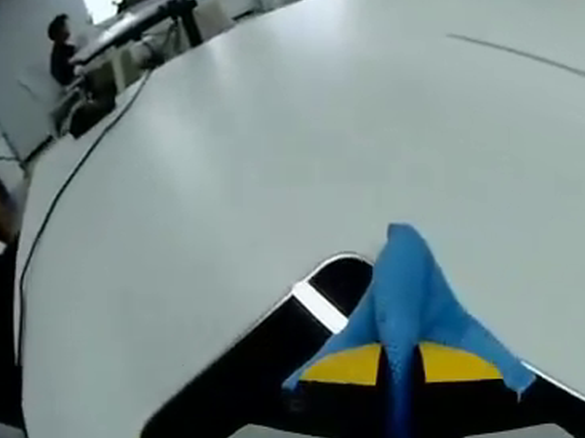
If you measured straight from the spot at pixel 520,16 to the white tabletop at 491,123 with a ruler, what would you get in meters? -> 0.313
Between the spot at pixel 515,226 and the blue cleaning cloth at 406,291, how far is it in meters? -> 0.083
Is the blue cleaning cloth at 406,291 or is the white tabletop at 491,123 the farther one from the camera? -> white tabletop
